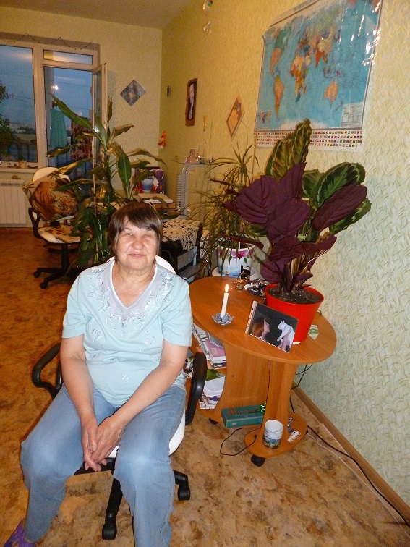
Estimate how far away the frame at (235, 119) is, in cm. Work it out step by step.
Edges: (239, 97), (231, 137)
Actual size ≈ 31.3 cm
Size in pixels = √((239 - 231)² + (137 - 97)²) = 41 px
Focal length ≈ 380 px
Depth = focal length · actual size / size in pixels = 380 · 31.3 / 41 = 290.1 cm
